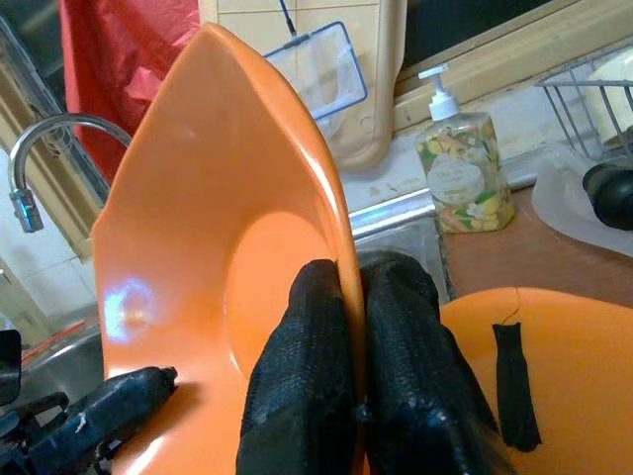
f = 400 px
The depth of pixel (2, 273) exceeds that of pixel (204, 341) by 59.5 centimetres.
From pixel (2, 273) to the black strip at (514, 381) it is 96.2 centimetres.
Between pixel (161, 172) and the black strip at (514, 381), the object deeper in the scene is the black strip at (514, 381).
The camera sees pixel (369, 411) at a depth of 6.4 centimetres.
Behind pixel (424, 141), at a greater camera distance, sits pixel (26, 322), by 34.5 centimetres.
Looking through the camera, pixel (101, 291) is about 23.5 centimetres away.
